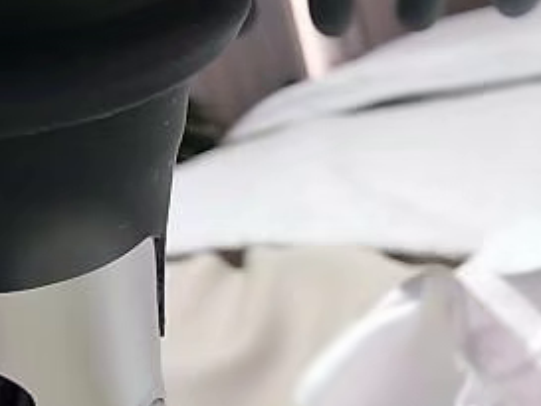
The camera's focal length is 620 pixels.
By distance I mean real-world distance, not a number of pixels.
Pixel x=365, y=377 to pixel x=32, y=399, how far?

About 13.2 centimetres apart.

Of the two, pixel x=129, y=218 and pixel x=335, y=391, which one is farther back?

Pixel x=335, y=391, it's more distant.

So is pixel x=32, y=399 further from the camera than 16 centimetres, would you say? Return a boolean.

false

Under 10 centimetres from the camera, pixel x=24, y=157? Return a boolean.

true

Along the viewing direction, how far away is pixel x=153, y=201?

It's 6.9 centimetres away.

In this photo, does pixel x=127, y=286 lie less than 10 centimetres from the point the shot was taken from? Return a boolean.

true

